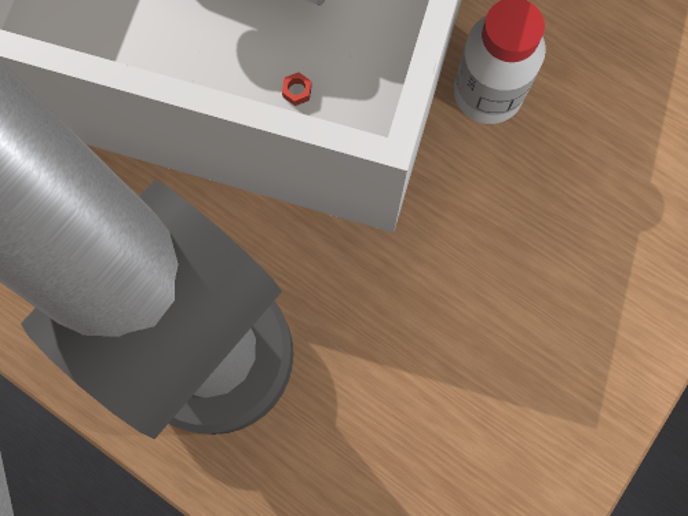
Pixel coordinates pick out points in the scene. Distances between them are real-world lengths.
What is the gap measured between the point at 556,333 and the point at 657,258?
0.240 feet

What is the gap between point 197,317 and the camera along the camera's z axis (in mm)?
320

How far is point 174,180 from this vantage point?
0.536 metres

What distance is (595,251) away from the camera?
52.8 cm

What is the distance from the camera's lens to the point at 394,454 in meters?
0.505

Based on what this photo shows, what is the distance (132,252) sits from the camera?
0.296 m

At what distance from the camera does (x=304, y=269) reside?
0.526 metres

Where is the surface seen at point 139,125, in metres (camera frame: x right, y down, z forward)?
(-0.104, -0.067, 0.469)

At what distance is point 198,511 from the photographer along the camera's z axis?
49.9 centimetres

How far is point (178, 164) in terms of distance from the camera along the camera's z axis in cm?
52.3

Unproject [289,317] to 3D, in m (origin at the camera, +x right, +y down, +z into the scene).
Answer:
(-0.030, 0.033, 0.520)
